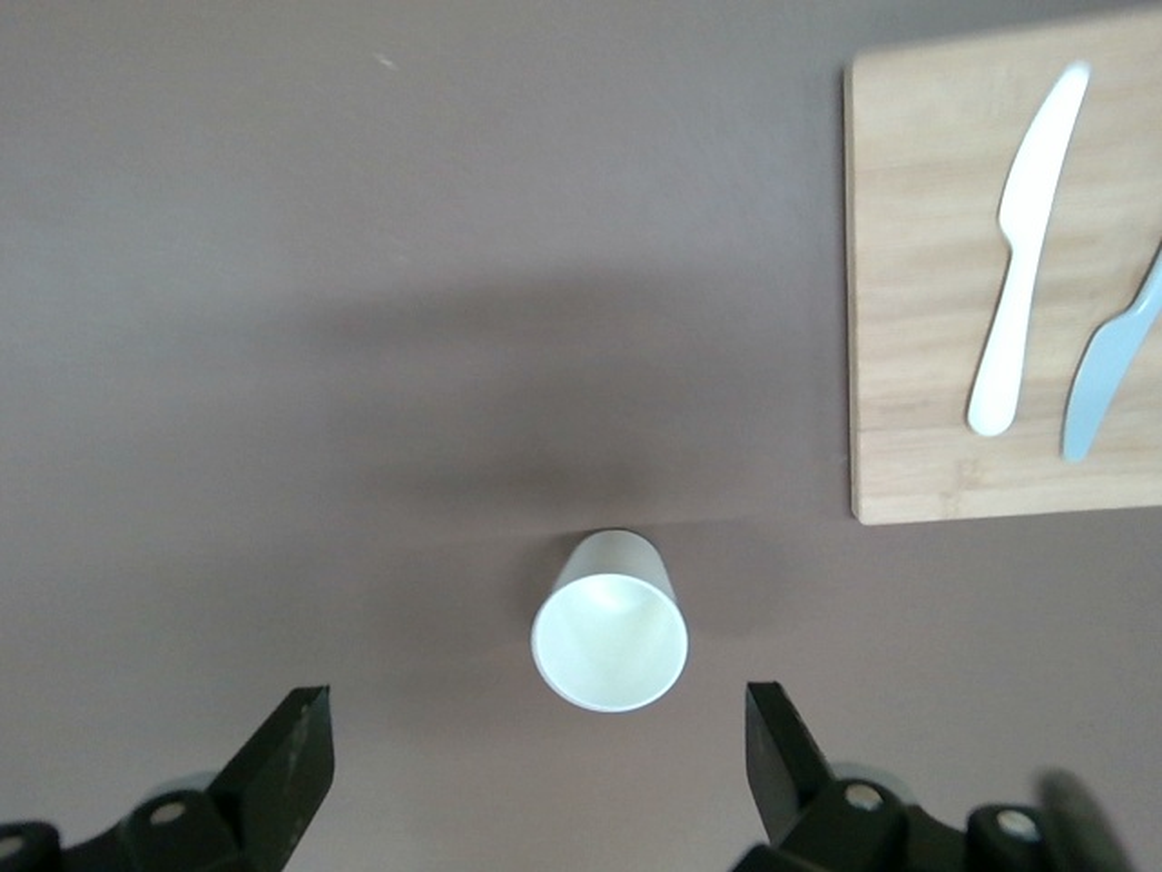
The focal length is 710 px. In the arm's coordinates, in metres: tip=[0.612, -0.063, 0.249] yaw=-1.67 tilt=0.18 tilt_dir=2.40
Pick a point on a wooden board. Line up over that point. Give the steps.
Wooden board: at (941, 113)
Spot straight below the gripper: (607, 435)
Error right in the image ≈ 0.161 m
Error up in the image ≈ 0.163 m
Image right, in the arm's axes = (cos(yaw), sin(yaw)) = (cos(-1.67), sin(-1.67)) = (-0.099, -0.995)
Image up, in the arm's axes = (-sin(yaw), cos(yaw)) = (0.995, -0.099)
Move = error right * image right + error up * image up = 0.161 * (-0.099, -0.995) + 0.163 * (0.995, -0.099) = (0.146, -0.176) m
Goal = tip + move = (0.612, -0.063) + (0.146, -0.176) = (0.758, -0.239) m
Length of the move = sqrt(0.146^2 + (-0.176)^2) = 0.229 m
Already lined up (within 0.02 m)? 0.229 >= 0.02, so no
